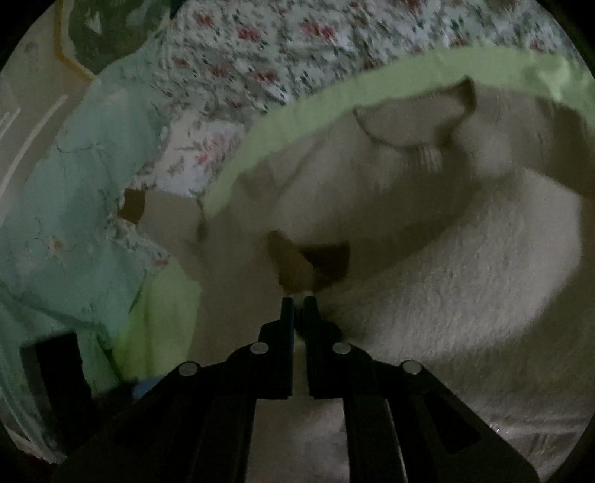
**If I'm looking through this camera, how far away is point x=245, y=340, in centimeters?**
19.4 cm

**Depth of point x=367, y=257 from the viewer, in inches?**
6.4 in

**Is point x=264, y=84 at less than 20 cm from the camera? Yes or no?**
No

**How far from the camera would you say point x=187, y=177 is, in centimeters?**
44.0 cm

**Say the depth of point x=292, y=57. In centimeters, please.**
28.5 cm

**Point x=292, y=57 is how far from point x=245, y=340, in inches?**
16.2 in

